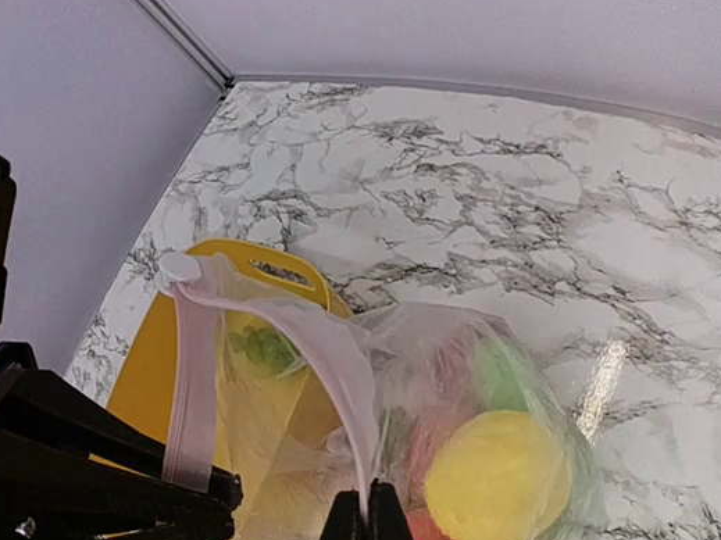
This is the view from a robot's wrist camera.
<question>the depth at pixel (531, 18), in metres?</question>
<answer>Approximately 0.419 m.</answer>
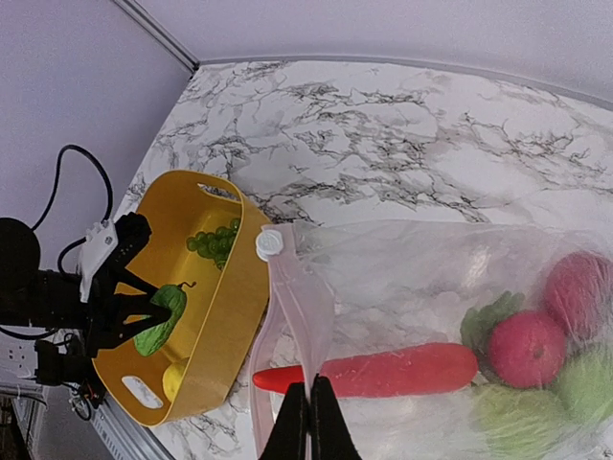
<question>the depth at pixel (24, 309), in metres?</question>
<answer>Approximately 0.215 m.</answer>
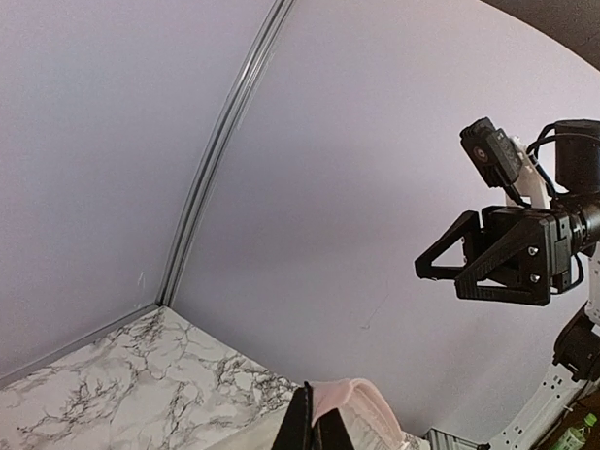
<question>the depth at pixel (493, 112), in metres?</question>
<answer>Approximately 0.548 m.</answer>
